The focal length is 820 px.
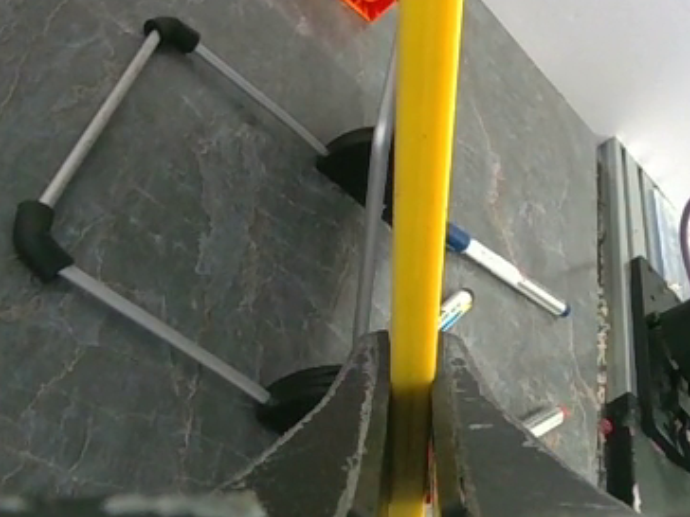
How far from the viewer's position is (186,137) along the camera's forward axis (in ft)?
1.125

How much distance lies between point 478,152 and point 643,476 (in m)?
0.234

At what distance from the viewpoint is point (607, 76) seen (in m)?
0.792

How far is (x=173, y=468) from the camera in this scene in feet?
0.849

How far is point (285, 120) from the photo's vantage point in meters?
0.398

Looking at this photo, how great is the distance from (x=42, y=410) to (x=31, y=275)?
4.4cm

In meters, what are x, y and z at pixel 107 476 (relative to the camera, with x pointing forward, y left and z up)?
(0.242, 0.067, -0.062)

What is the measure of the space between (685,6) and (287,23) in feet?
1.516

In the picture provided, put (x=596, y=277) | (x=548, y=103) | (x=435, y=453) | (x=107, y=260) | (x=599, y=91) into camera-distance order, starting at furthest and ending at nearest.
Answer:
(x=599, y=91), (x=548, y=103), (x=596, y=277), (x=107, y=260), (x=435, y=453)

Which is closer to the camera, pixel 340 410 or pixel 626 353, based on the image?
pixel 340 410

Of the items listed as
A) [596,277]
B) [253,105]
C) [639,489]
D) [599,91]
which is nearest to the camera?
[253,105]

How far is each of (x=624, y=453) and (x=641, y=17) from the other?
1.505ft

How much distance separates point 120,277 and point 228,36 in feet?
0.548

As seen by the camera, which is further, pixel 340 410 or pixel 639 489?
pixel 639 489

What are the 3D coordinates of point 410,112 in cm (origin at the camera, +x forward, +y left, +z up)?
(8.8, -0.7, 1.6)

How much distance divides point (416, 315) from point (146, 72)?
0.270m

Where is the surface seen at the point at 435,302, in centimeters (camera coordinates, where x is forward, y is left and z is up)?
(10.7, -1.2, -0.6)

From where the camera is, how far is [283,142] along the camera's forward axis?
1.281 ft

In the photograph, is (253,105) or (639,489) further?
(639,489)

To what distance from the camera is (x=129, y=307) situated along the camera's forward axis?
0.276 m

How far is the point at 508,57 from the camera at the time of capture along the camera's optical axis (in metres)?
0.712

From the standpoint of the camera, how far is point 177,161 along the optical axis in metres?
0.332

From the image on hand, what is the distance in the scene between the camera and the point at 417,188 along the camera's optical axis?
0.094 metres
